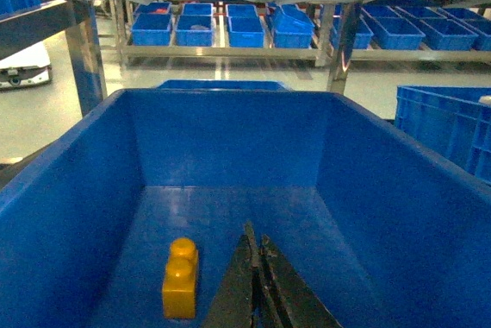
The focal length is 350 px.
Operator: Actual length of the orange-yellow brick, please.
[A] 15.0 centimeters [B] 8.1 centimeters [C] 27.8 centimeters [D] 4.3 centimeters
Robot: [B] 8.1 centimeters
Operator: the orange-yellow brick, width
[A] 1.5 centimeters [B] 3.2 centimeters
Robot: [B] 3.2 centimeters
